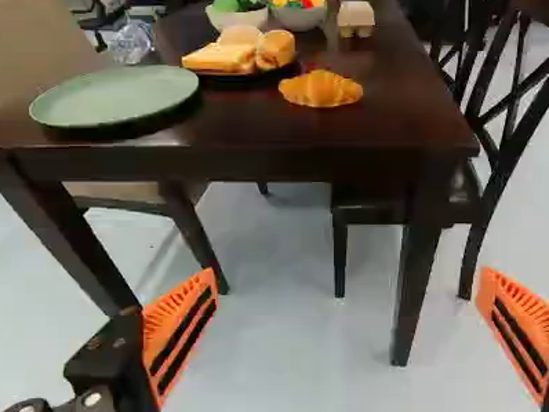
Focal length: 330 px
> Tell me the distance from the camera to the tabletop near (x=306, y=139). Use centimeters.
47.2
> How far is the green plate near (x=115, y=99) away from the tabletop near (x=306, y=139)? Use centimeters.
36.6
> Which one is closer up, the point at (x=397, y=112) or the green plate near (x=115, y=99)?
point at (x=397, y=112)
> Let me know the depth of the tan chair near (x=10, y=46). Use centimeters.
92.6
